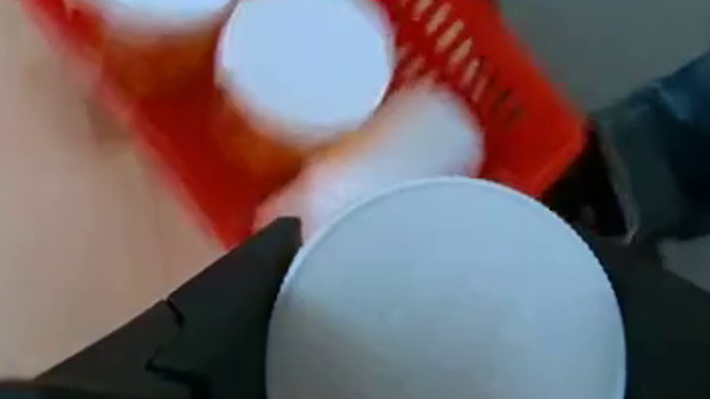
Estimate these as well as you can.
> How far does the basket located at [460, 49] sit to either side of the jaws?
Right: 1.6 cm.
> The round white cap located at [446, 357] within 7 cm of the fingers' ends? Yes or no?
Yes.
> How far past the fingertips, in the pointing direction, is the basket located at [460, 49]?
~11.2 cm.
